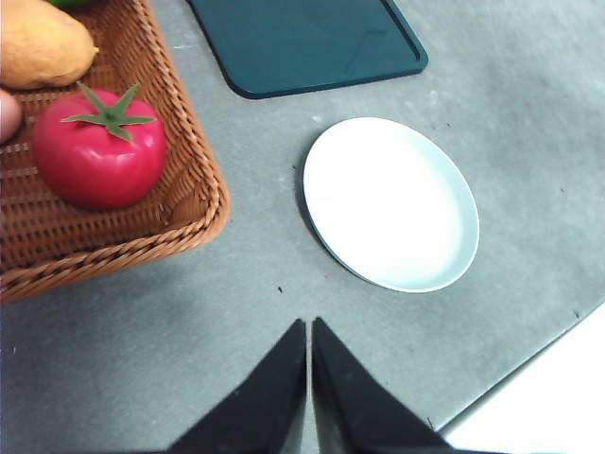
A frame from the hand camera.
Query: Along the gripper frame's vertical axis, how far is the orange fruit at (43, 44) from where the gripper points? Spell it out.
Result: up by nine centimetres
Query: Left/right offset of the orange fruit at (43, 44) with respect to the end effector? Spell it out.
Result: left by nineteen centimetres
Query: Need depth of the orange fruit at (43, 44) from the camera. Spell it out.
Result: thirty centimetres
